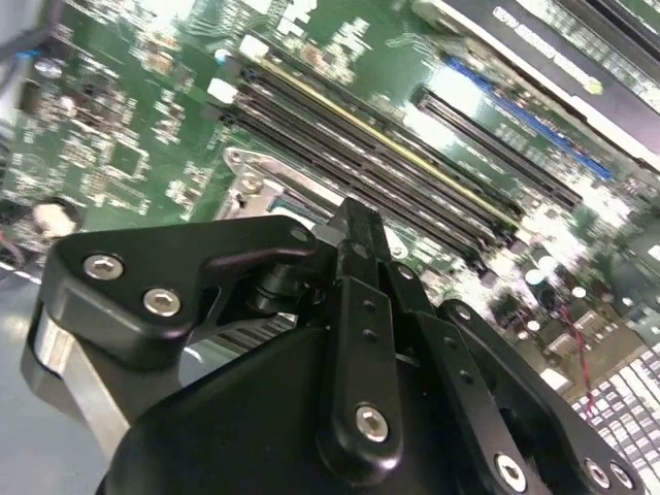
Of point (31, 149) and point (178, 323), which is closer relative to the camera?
point (178, 323)

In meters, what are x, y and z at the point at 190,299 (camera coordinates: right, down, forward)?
(-0.025, 0.010, 0.074)

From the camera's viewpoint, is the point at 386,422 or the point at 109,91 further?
the point at 109,91

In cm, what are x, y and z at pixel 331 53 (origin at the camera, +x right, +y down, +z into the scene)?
(0.1, -8.1, 17.2)

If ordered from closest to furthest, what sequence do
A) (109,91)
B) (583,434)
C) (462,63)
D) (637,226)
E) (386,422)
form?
(386,422), (583,434), (462,63), (109,91), (637,226)

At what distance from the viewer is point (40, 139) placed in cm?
19.7

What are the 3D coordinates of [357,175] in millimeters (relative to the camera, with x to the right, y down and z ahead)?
(14, -34, 197)

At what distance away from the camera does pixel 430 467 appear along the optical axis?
2.69 inches

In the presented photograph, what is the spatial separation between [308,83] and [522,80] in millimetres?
95

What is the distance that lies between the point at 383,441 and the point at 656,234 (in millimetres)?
206

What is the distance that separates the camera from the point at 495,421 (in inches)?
2.95

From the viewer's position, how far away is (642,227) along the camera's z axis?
0.203 m

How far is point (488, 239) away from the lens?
203 mm

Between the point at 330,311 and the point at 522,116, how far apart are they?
13.7 centimetres

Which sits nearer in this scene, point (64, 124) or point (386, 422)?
point (386, 422)

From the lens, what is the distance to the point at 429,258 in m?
0.218

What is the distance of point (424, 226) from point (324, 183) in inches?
2.15

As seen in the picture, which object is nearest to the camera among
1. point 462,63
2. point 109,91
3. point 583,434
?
point 583,434

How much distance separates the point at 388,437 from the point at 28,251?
0.245 m

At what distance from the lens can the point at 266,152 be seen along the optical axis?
195 millimetres

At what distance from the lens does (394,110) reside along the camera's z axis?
182mm

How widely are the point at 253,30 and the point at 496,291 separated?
179 mm

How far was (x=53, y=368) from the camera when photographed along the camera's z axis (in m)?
0.073
